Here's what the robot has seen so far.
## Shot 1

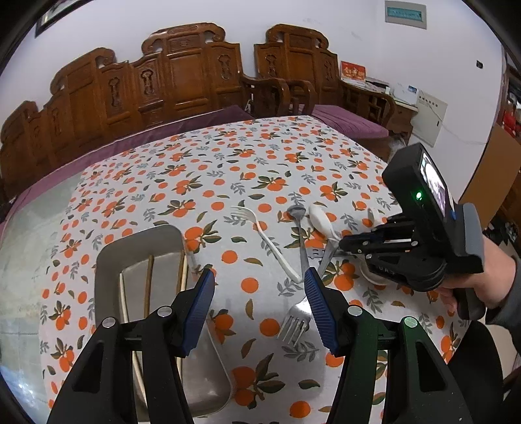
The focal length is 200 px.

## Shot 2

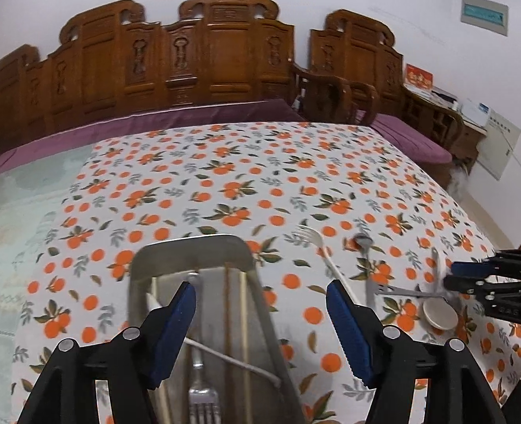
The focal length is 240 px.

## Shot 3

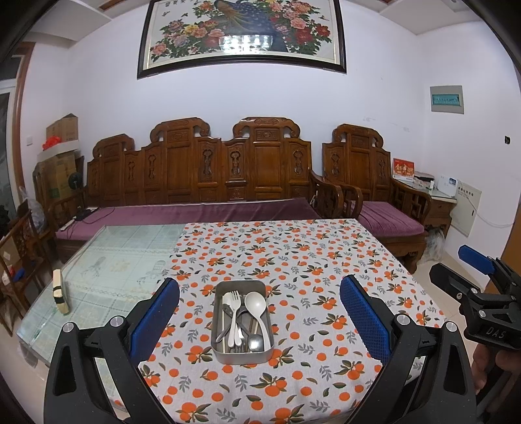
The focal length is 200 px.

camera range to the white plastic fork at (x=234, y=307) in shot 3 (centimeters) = 46.0
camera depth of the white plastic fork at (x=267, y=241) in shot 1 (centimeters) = 27.6
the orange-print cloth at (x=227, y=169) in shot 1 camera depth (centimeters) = 40.4
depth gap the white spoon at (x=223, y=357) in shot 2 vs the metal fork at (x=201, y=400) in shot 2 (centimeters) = 3.5
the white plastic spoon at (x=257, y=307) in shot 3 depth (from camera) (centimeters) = 45.0
